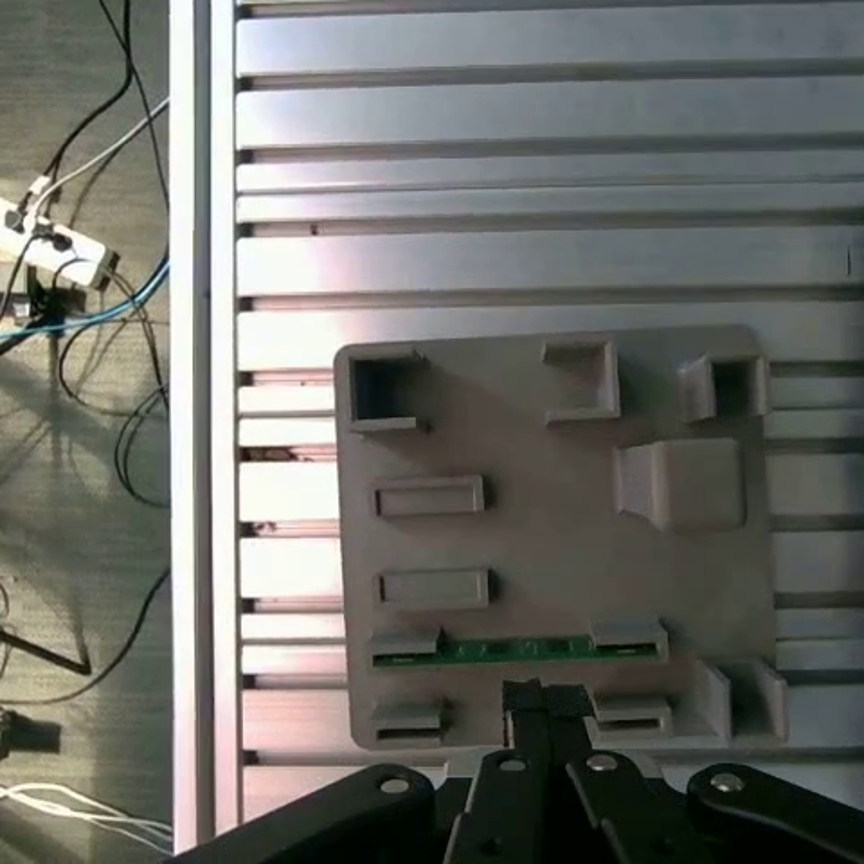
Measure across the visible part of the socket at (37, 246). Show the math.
Actual size ≈ 8.2 cm
Endpoints: (30, 263), (49, 220)
Size in the image = √((49 - 30)² + (263 - 220)²) = 47 px
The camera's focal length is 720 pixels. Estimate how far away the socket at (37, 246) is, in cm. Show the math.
Distance from the camera = focal length × actual size / size in the image = 720 × 8.2 / 47 = 125.6 cm
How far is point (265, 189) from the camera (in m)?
0.380
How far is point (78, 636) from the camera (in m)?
1.221
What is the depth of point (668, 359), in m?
0.362
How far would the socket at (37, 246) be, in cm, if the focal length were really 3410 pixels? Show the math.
Distance from the camera = focal length × actual size / size in the image = 3410 × 8.2 / 47 = 594.9 cm
